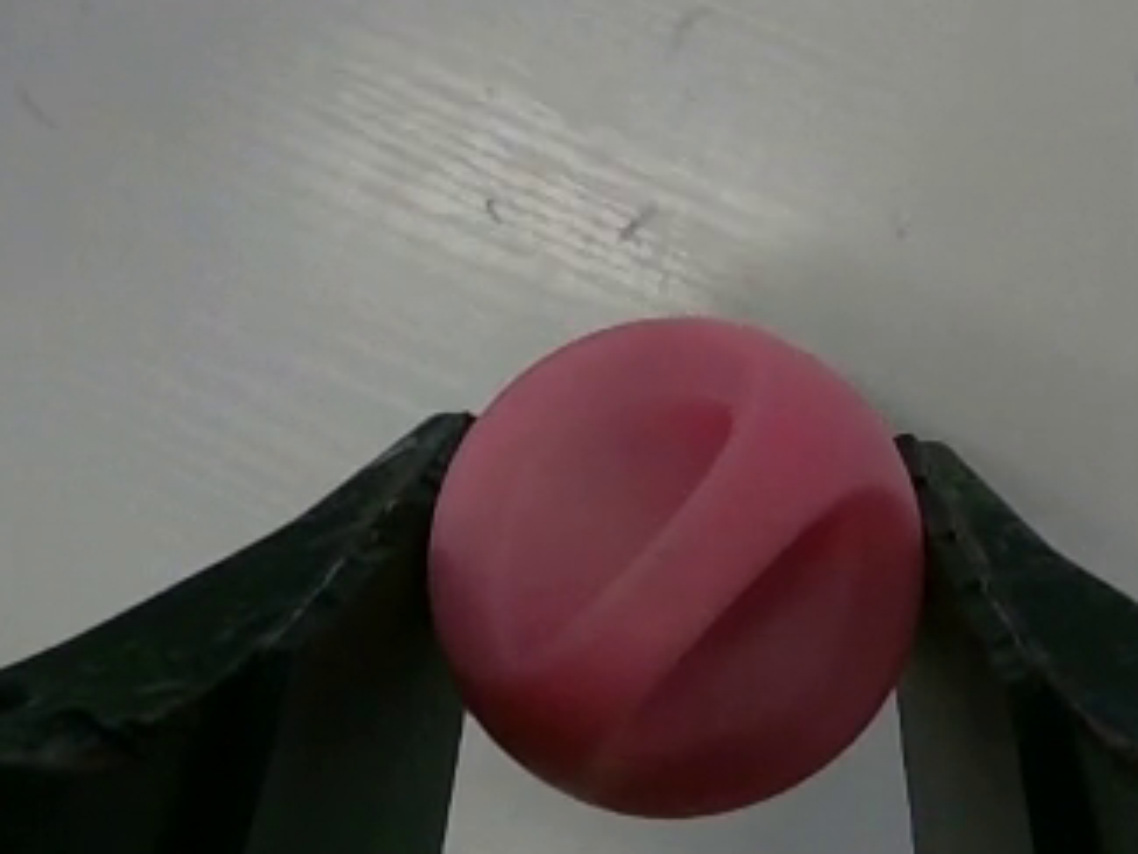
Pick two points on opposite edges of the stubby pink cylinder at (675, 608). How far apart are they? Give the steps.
Physical span ≈ 4.5 cm
Edge pixels: (675, 320), (675, 817)
Span in pixels = 817 - 320 = 497 px
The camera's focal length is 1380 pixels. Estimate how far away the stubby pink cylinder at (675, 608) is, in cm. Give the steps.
Distance from the camera = focal length · physical span / span in pixels = 1380 · 4.5 / 497 = 12.5 cm
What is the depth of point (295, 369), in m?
0.260
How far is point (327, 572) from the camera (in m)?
0.101
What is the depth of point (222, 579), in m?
0.100
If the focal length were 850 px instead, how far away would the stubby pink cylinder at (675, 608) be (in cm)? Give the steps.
Distance from the camera = focal length · physical span / span in pixels = 850 · 4.5 / 497 = 7.7 cm
